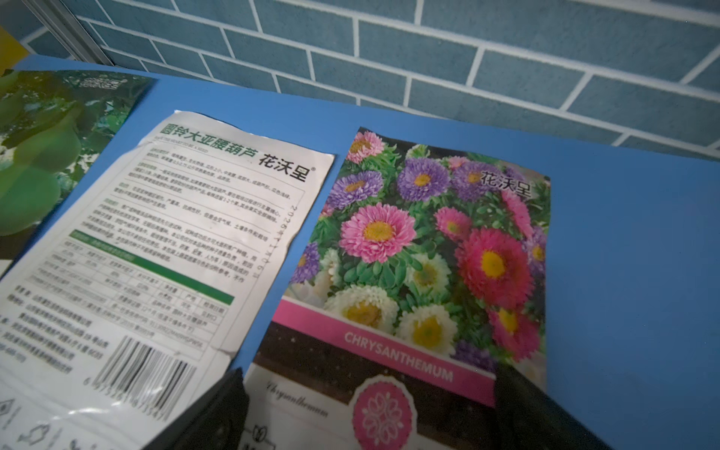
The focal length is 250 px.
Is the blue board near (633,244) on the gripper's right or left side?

right

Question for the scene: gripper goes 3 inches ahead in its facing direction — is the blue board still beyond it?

no

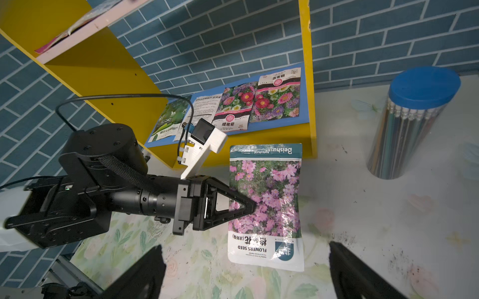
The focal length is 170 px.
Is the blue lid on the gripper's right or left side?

right

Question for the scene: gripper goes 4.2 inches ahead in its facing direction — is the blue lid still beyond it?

yes

